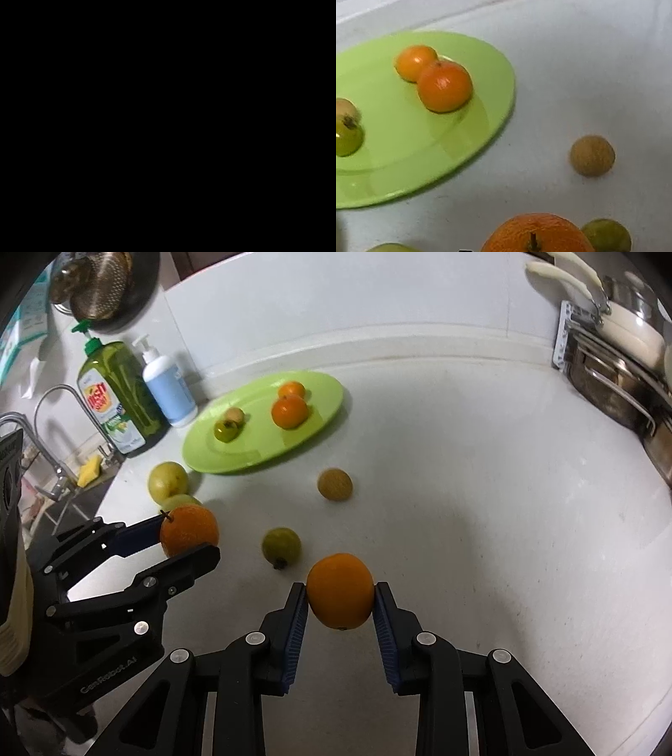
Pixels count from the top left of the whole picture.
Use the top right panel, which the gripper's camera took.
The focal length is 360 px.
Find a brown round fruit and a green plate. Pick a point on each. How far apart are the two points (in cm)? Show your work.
Brown round fruit: at (592, 155), depth ~ 21.6 cm
Green plate: at (483, 77), depth ~ 28.5 cm
Offset across the image ~ 10.2 cm
Depth offset = 28.5 - 21.6 = 6.9 cm
Total distance = sqrt(offset across the image**2 + depth offset**2) = sqrt(10.2**2 + 6.9**2) = 12.3 cm
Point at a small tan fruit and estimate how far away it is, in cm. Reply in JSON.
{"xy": [340, 109], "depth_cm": 24.3}
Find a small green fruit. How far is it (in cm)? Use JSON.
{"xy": [343, 138], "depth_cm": 22.4}
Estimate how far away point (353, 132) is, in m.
0.23
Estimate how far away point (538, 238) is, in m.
0.11
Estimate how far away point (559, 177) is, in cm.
23.0
